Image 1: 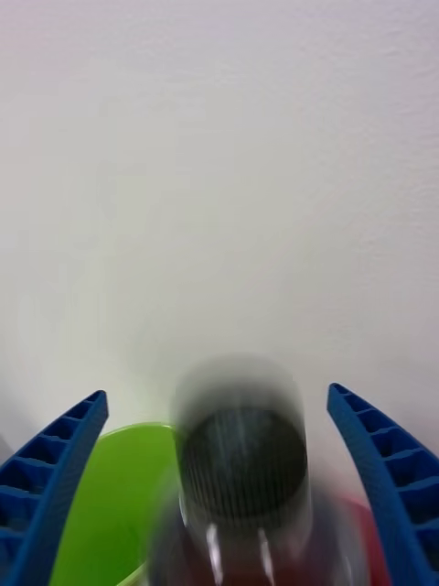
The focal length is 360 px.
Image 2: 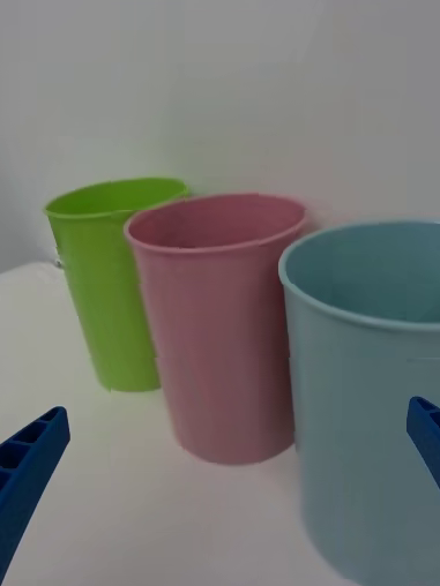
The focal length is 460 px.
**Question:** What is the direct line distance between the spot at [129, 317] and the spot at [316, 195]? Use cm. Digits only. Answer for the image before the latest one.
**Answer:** 18.6

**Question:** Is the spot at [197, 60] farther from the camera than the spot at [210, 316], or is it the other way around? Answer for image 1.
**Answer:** spot at [210, 316]

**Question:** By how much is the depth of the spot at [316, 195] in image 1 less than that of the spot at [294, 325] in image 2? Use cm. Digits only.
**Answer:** 11.2

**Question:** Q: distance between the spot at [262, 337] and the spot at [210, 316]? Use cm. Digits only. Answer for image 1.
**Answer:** 3.8

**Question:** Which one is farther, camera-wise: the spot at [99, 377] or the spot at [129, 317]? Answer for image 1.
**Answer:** spot at [99, 377]

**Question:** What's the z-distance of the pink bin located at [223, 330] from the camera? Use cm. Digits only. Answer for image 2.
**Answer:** 36.2

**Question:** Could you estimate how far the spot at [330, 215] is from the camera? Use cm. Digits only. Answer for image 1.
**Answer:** 16.6

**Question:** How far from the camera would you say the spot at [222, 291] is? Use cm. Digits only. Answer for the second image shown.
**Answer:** 34.4

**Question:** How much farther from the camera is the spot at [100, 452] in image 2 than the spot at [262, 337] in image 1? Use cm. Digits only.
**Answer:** 24.6

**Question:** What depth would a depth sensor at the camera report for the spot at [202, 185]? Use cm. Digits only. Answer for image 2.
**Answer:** 53.7

